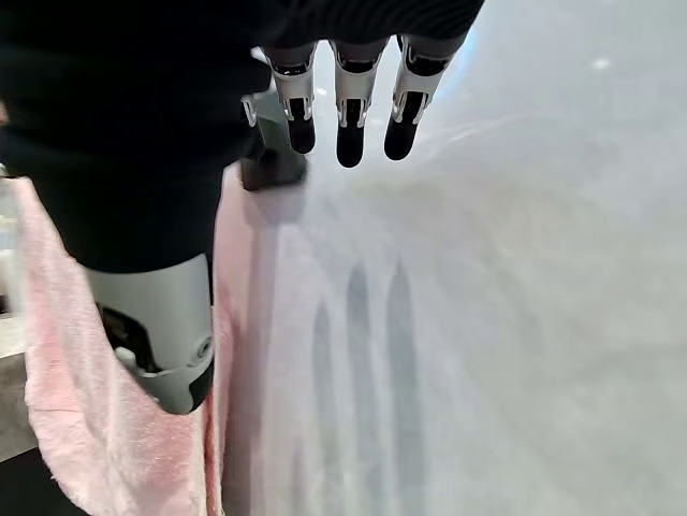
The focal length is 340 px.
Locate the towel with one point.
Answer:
(66,366)

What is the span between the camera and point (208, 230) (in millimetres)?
67

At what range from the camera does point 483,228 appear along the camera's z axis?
215 millimetres

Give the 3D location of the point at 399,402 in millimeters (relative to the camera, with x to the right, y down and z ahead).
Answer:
(52, 91, 242)

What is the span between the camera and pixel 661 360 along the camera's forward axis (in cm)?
16.4

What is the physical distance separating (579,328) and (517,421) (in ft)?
0.210

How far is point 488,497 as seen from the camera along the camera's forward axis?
0.206m

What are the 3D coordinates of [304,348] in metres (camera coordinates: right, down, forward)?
(-0.019, 0.063, 0.285)

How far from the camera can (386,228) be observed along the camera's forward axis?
25.3cm

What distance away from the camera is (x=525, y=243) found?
20.1 cm

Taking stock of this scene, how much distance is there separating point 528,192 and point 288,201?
0.185 m

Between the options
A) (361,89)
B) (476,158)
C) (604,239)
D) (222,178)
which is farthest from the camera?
(476,158)

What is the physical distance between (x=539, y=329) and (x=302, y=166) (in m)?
0.211

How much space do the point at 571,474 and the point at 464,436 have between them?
5.6 centimetres

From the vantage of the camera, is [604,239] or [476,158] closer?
[604,239]

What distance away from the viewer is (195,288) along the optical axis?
0.224 ft

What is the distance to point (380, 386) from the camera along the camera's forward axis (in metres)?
0.251

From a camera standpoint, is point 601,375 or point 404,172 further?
point 404,172
